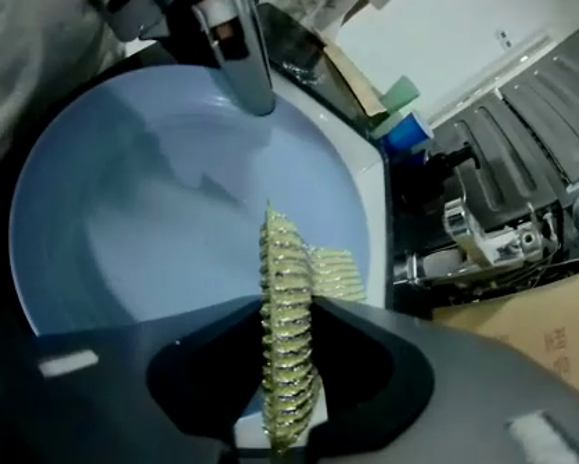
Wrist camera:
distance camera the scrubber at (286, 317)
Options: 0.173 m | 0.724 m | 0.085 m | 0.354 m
0.085 m
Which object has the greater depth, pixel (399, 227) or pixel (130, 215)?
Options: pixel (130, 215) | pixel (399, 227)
pixel (399, 227)
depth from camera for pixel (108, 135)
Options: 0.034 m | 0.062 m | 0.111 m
0.111 m
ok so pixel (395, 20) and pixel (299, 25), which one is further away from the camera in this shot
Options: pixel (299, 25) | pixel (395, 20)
pixel (395, 20)
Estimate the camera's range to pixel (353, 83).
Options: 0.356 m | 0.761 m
0.356 m
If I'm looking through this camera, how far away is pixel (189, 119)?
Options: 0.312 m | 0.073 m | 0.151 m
0.151 m
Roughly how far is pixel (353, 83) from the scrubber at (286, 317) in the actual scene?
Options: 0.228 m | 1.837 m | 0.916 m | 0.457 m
0.457 m
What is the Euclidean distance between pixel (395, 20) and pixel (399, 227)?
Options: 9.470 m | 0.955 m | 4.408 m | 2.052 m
2.052 m
